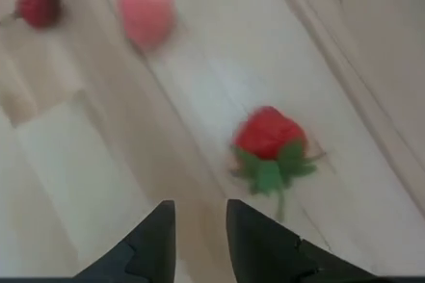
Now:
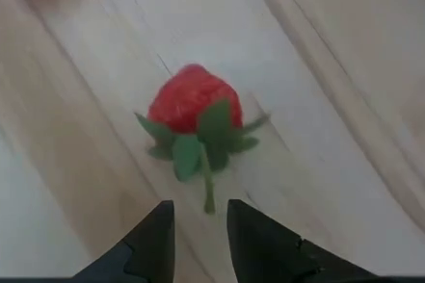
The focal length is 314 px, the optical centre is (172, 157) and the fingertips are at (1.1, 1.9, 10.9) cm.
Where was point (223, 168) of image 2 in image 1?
[287, 189]
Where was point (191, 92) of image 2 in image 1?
[269, 130]
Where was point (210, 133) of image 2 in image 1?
[281, 161]
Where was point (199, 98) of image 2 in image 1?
[279, 135]
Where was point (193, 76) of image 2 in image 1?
[271, 117]
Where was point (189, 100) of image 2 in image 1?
[267, 136]
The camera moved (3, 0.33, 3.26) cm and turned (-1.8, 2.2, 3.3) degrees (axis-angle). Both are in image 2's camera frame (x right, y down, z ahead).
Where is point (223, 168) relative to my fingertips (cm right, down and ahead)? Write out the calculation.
Match in image 1: (287, 189)
Lens distortion: small
Corrected for the turn = (287, 189) rotated by (1.8, -2.2, -3.3) degrees = (275, 172)
Parallax in x = 275 − 223 = 52 px
Pixels from centre = 275 − 172 = 103 px
Depth = (focal length × move right − pixels from centre × move ahead) ÷ parallax = (314 × 3 − 103 × 3.26) ÷ 52 = (942 − 335.78) ÷ 52 = 606.22 ÷ 52 = 11.7 cm
Right of the camera = (x − centre x) × depth ÷ focal length = (223 − 172) × 11.7 ÷ 314 = 1.9 cm
Down from the camera = (y − centre y) × depth ÷ focal length = (168 − 157) × 11.7 ÷ 314 = 0.4 cm
Offset = (right, down, depth) − fingertips = (1.9, 0.4, 11.7) − (1.1, 1.9, 10.9) = (0.8, -1.5, 0.8) cm
Between the fingers? maybe
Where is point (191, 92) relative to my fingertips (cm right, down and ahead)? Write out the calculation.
Match in image 1: (269, 130)
Lens distortion: small
Corrected for the turn = (269, 130) rotated by (1.8, -2.2, -3.3) degrees = (254, 115)
Parallax in x = 254 − 191 = 63 px
Pixels from centre = 254 − 172 = 82 px
Depth = (focal length × move right − pixels from centre × move ahead) ÷ parallax = (314 × 3 − 82 × 3.26) ÷ 63 = (942 − 267.32) ÷ 63 = 674.68 ÷ 63 = 10.7 cm
Right of the camera = (x − centre x) × depth ÷ focal length = (191 − 172) × 10.7 ÷ 314 = 0.6 cm
Down from the camera = (y − centre y) × depth ÷ focal length = (92 − 157) × 10.7 ÷ 314 = -2.2 cm
Offset = (right, down, depth) − fingertips = (0.6, -2.2, 10.7) − (1.1, 1.9, 10.9) = (-0.5, -4.1, -0.2) cm
Between the fingers? no
